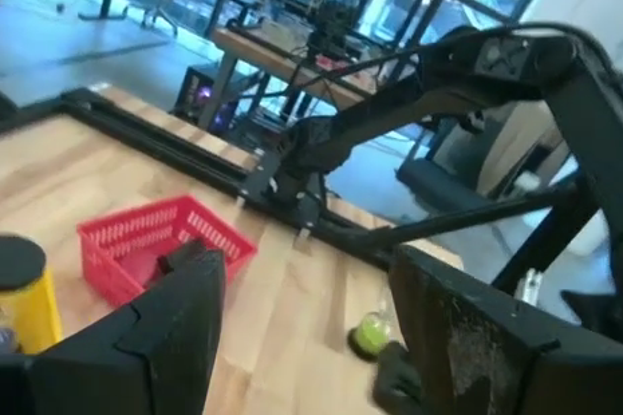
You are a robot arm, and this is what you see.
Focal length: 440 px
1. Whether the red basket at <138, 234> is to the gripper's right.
no
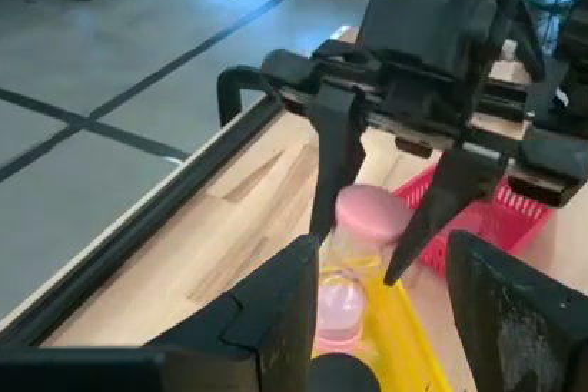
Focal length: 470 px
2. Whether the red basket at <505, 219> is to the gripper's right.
yes
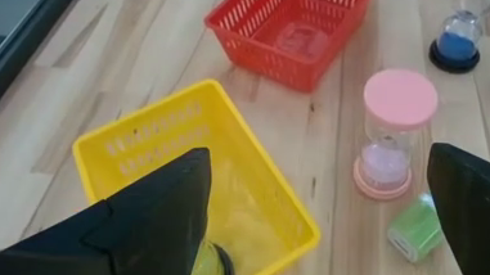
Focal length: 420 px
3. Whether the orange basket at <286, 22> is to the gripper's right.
no
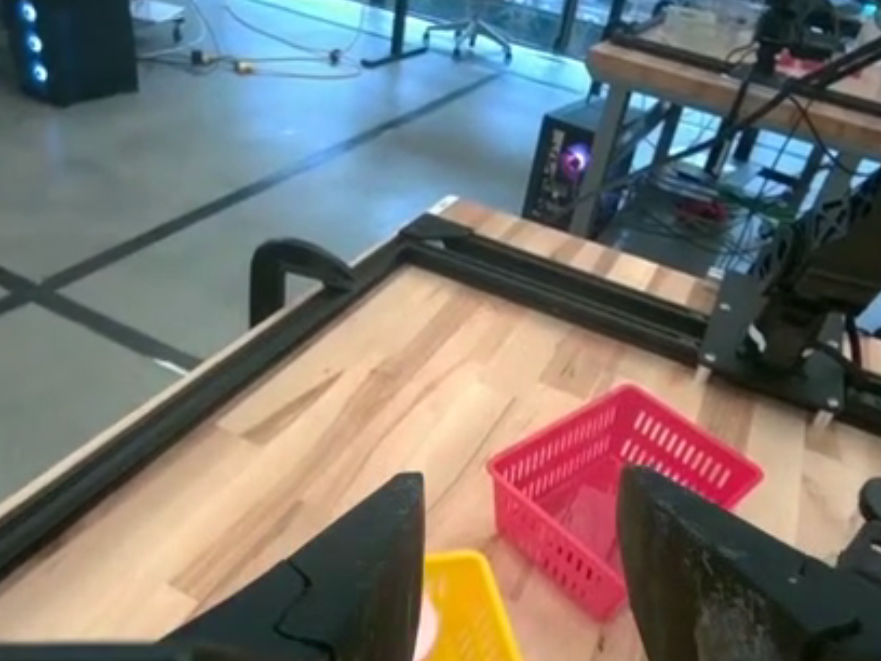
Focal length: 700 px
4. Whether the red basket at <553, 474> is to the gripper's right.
yes
